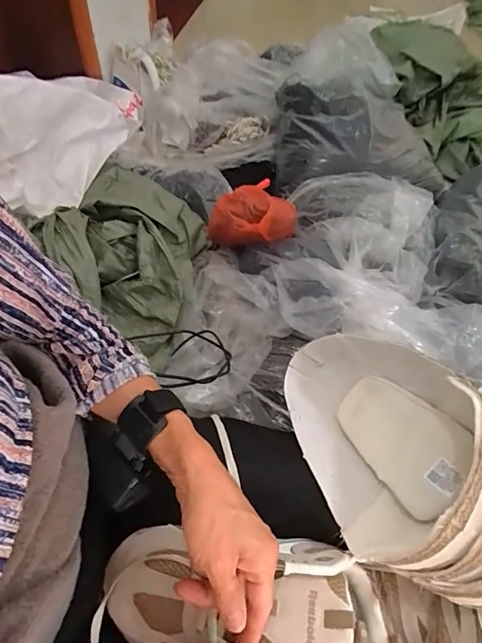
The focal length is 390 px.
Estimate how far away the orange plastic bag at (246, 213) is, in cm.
87.2
